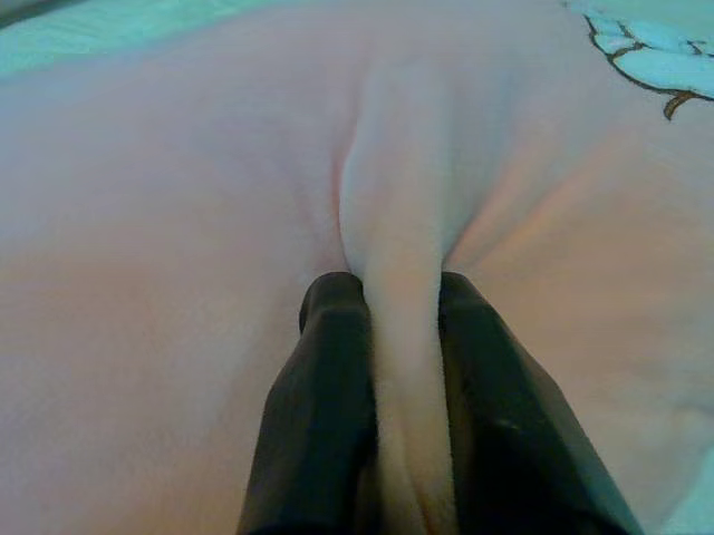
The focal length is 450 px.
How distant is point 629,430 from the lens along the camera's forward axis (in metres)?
0.090

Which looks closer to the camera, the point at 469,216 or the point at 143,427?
the point at 143,427

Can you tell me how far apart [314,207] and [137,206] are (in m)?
0.040

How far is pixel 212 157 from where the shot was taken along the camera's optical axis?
0.364ft

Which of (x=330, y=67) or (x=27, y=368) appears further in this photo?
(x=330, y=67)

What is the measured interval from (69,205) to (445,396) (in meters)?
0.091

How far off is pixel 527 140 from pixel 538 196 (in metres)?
0.016

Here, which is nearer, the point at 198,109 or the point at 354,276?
the point at 354,276

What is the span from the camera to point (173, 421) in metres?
0.082

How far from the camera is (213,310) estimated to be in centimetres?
9.4

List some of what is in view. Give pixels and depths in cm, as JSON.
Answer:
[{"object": "pink pillow", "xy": [224, 222], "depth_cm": 10.6}]

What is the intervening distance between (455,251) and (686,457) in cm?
6.0

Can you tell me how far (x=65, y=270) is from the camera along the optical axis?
0.313 ft

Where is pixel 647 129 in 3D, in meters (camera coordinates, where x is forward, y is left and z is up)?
(0.122, -0.077, 0.035)

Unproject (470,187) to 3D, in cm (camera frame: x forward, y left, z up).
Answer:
(11.0, -2.7, 1.8)

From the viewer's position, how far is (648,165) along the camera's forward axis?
0.381 feet

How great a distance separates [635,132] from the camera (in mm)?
121

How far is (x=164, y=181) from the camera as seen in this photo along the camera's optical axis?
10.7cm
